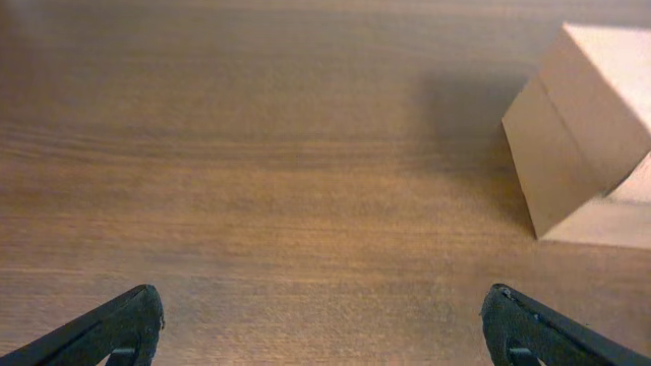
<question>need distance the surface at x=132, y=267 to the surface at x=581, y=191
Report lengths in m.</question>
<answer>The segment joining the surface at x=132, y=267 and the surface at x=581, y=191 has a length of 0.312 m.</answer>
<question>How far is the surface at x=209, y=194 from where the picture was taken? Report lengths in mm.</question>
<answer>From the viewpoint of this photo, the surface at x=209, y=194 is 273 mm away.</answer>
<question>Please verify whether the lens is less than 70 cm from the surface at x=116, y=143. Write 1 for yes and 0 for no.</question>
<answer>1</answer>
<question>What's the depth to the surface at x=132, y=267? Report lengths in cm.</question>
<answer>The z-distance from the camera to the surface at x=132, y=267 is 23.6 cm.</answer>
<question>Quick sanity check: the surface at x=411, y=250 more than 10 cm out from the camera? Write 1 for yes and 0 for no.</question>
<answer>1</answer>
